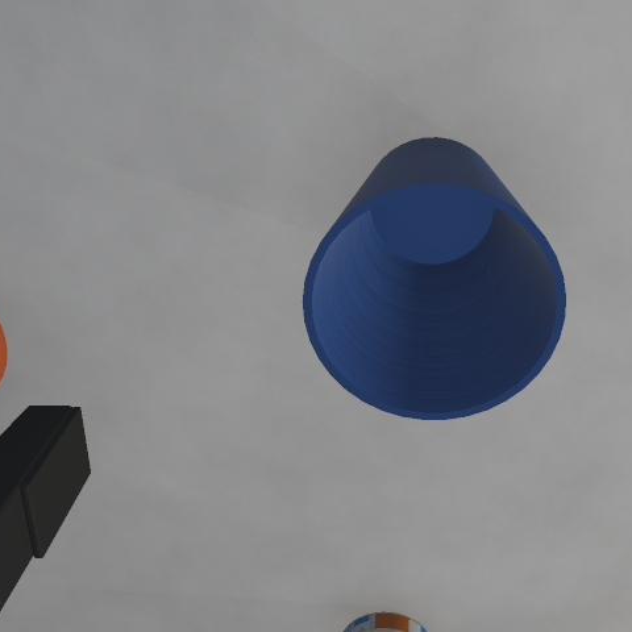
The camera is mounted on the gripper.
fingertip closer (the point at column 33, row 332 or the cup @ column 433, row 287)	the cup @ column 433, row 287
